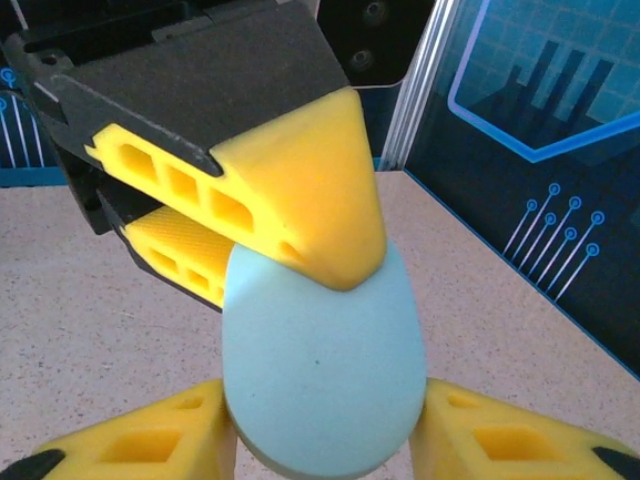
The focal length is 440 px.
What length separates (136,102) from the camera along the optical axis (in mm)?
76

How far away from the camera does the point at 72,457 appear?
0.06 metres

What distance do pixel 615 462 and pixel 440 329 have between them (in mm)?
481

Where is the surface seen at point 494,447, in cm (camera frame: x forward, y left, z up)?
(7.0, -2.8, -3.4)

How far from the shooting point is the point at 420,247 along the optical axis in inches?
25.99

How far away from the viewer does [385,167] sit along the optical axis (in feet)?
3.03

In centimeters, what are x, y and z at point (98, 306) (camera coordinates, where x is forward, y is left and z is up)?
(44.9, 23.2, -6.9)

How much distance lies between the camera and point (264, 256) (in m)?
0.09

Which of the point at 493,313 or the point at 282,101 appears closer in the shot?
the point at 282,101

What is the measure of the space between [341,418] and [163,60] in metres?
0.07

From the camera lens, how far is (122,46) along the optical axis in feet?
0.37

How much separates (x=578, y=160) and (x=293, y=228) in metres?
0.63

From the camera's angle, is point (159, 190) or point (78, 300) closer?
point (159, 190)

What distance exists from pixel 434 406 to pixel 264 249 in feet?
0.14

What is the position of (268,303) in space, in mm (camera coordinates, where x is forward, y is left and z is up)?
(85, 10, -12)

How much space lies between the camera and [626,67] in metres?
0.53

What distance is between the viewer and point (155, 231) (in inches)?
4.60

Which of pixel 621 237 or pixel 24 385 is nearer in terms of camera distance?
pixel 24 385

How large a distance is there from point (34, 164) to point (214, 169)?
2.350ft

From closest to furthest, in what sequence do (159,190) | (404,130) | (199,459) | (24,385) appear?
(199,459) < (159,190) < (24,385) < (404,130)

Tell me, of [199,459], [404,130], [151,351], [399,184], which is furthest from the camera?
[404,130]

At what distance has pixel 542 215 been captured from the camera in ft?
2.11

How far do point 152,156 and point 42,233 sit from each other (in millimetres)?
535
